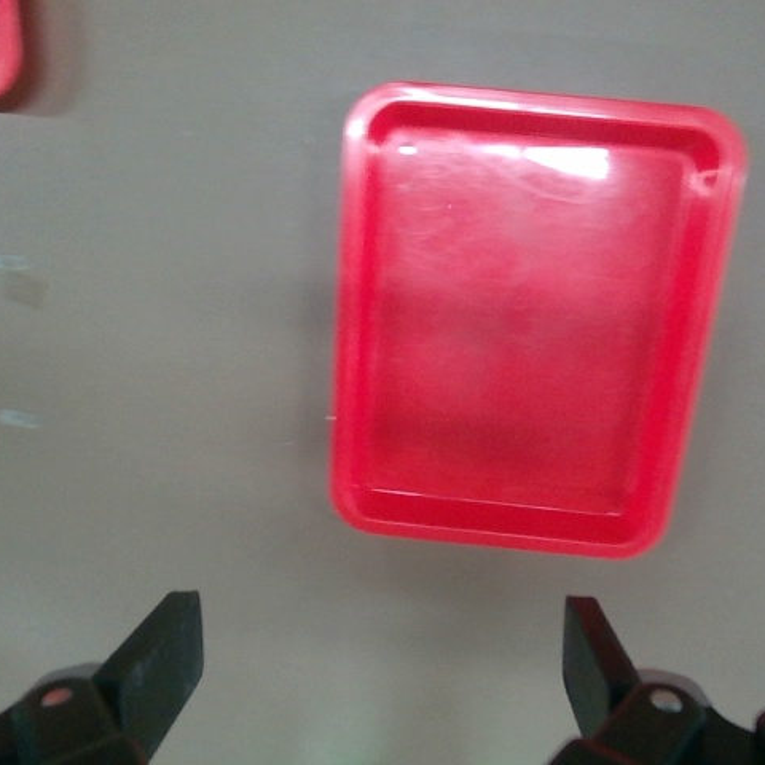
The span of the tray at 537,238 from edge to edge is 26 cm.
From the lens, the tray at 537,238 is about 45 cm away.
